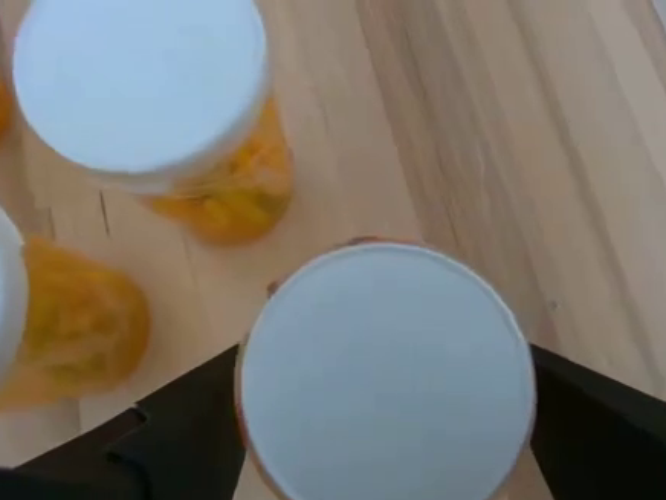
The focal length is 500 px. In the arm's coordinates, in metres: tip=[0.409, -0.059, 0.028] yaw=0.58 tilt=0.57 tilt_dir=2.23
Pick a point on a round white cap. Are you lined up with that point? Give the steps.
Round white cap: pixel (142, 71)
Where the gripper would land: (395, 363)
Offset right in the picture ≈ -0.046 m
Offset up in the picture ≈ 0.049 m
Picture right, in the arm's axes = (cos(yaw), sin(yaw)) = (cos(0.58), sin(0.58)) = (0.836, 0.548)
Picture up, in the arm's axes = (-sin(yaw), cos(yaw)) = (-0.548, 0.836)
Move = offset right × picture right + offset up × picture up = -0.046 × (0.836, 0.548) + 0.049 × (-0.548, 0.836) = (-0.065, 0.016) m
Goal = tip + move = (0.409, -0.059) + (-0.065, 0.016) = (0.344, -0.043) m
Length of the move = √((-0.065)² + 0.016²) = 0.067 m
Lined up (within 0.02 m)? 0.067 ≥ 0.02, so no
